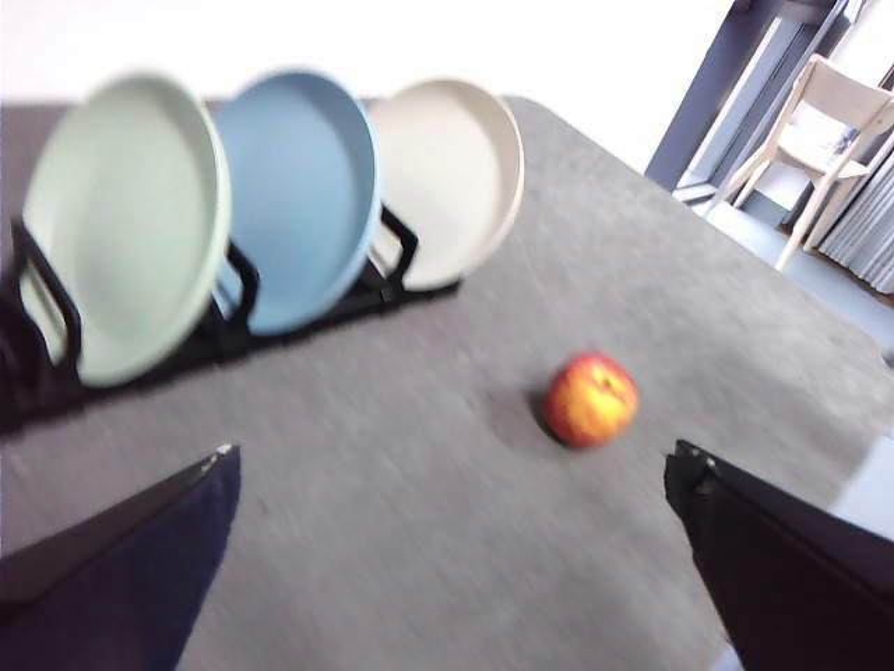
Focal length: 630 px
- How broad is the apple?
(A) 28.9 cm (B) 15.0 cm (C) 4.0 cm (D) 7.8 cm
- (D)
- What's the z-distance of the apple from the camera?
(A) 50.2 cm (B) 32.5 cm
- (A)
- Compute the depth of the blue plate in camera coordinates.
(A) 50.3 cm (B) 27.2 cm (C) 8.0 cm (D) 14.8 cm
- (A)
